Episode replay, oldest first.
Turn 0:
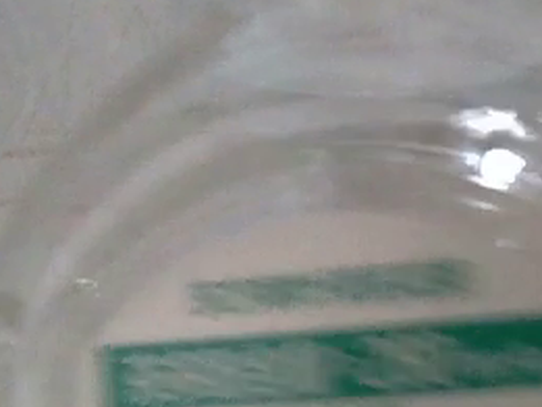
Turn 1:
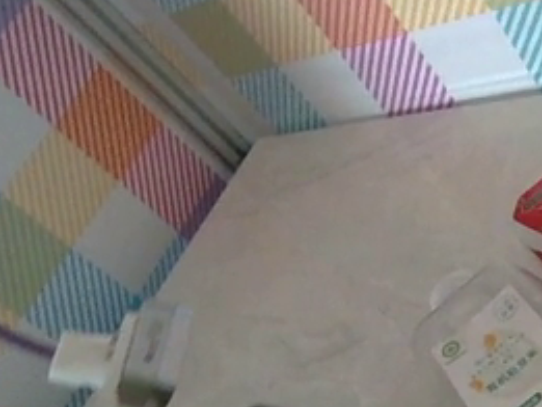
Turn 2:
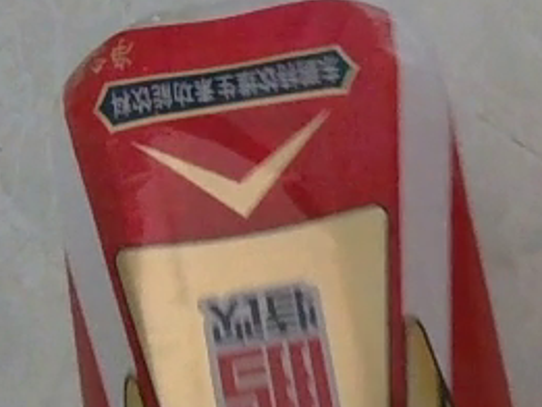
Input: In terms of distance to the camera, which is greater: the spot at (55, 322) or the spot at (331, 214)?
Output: spot at (55, 322)
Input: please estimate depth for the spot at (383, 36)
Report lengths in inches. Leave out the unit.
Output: 5.1
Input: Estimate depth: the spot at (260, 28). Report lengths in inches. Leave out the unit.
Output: 5.1
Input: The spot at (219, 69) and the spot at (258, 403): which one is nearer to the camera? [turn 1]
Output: spot at (258, 403)
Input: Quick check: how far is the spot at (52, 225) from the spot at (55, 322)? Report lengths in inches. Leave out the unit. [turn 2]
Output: 0.9
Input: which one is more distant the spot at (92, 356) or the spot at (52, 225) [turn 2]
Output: spot at (52, 225)
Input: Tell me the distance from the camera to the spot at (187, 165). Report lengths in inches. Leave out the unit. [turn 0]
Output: 4.4
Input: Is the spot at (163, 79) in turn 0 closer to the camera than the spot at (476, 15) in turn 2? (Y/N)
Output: Y
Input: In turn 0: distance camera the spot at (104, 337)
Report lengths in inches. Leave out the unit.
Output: 2.6
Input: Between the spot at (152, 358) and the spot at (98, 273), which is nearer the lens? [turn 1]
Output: spot at (152, 358)
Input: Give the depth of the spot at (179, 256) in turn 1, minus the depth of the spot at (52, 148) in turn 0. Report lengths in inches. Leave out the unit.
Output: 33.0
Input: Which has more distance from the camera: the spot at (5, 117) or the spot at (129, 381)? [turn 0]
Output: spot at (5, 117)
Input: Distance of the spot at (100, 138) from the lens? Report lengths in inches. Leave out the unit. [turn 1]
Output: 35.6
